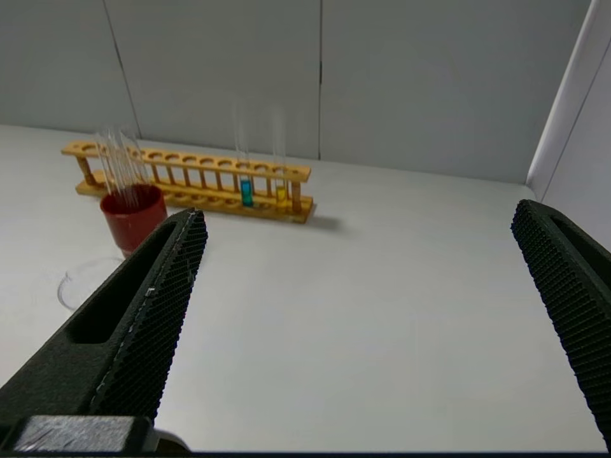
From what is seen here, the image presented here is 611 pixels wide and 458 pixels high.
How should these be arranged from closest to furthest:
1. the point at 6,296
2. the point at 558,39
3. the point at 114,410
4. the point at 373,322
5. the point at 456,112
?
1. the point at 114,410
2. the point at 373,322
3. the point at 6,296
4. the point at 558,39
5. the point at 456,112

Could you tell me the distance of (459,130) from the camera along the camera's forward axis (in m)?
0.733

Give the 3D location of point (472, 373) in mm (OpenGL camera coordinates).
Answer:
(188, -162, -452)

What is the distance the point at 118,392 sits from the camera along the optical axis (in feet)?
0.250

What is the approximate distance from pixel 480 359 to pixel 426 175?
1.355 ft

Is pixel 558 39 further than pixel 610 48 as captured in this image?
Yes

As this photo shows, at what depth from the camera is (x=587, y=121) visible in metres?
0.562

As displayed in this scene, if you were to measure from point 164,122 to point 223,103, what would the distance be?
0.488 feet

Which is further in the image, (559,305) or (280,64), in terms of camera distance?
(280,64)

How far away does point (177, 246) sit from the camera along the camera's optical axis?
0.107 m

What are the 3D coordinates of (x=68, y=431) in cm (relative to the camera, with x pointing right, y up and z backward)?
(-3.6, -3.0, -6.3)

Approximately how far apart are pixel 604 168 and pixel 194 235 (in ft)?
1.862

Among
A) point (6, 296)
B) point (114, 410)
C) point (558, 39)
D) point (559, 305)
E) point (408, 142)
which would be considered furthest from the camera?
point (408, 142)

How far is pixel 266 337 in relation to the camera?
49.6cm

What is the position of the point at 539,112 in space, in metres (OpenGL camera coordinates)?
(0.398, 0.198, -0.682)

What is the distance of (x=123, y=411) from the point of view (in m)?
0.078

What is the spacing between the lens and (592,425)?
0.399m

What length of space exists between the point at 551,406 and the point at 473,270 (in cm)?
21.1

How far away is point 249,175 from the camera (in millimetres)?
636

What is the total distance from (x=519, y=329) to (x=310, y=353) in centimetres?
26.1

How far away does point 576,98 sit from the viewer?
600mm

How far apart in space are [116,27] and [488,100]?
0.679 metres
